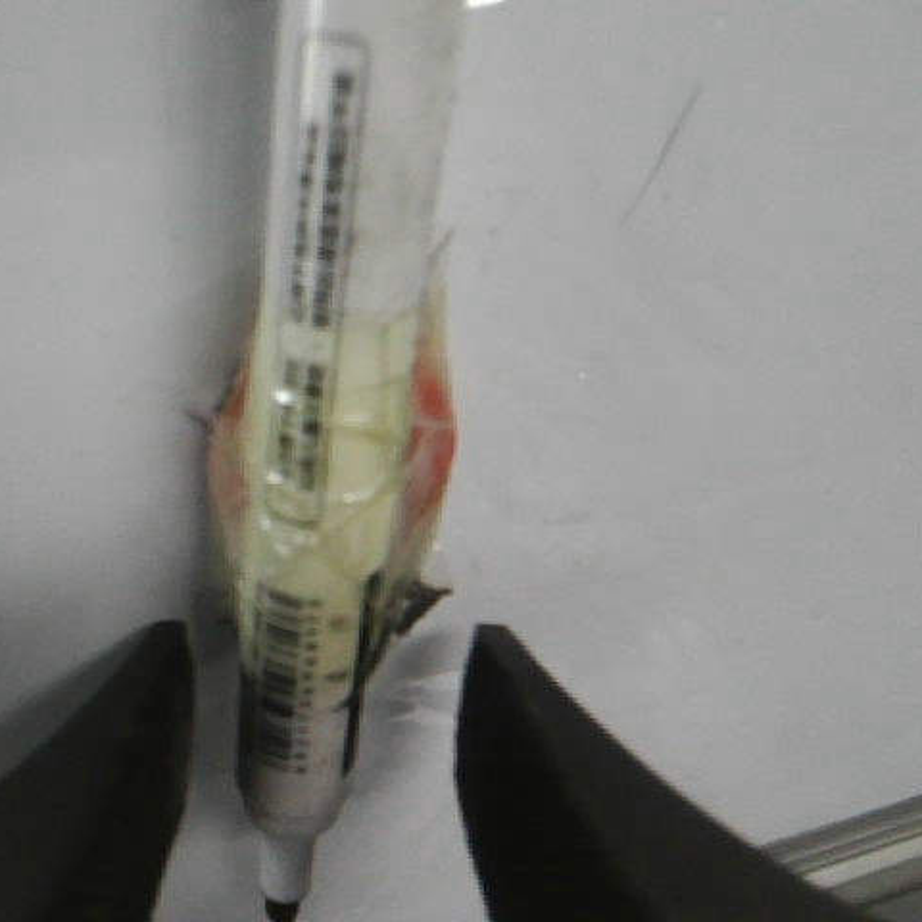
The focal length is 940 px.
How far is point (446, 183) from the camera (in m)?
0.111
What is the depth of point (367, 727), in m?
0.139
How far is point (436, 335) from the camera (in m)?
0.109
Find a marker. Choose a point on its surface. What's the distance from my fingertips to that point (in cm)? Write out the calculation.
Where the fingertips would meet: pixel (326, 691), depth: about 11.6 cm
Marker: pixel (335, 431), depth: about 9.0 cm
Ahead = object depth - fingertip depth = 9.0 - 11.6 = -2.6 cm
Right of the fingertips: about 0.1 cm
Down from the fingertips: about -3.2 cm
Distance = sqrt(ahead^2 + right^2 + down^2) = sqrt((-2.6)^2 + 0.1^2 + (-3.2)^2) = 4.1 cm
